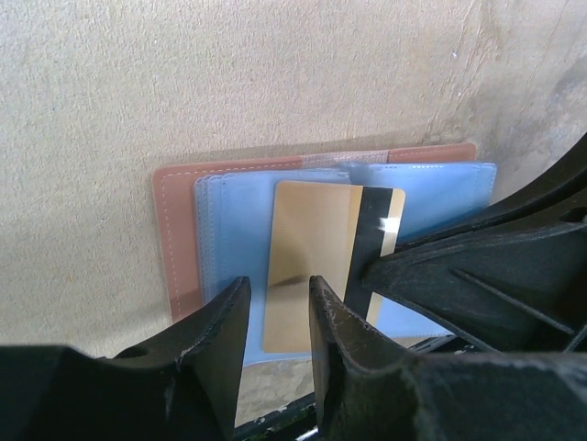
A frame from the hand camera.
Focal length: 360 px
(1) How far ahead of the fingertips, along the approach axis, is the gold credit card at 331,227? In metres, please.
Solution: 0.020 metres
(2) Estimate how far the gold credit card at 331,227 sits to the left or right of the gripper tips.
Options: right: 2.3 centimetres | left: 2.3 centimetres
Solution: right: 2.3 centimetres
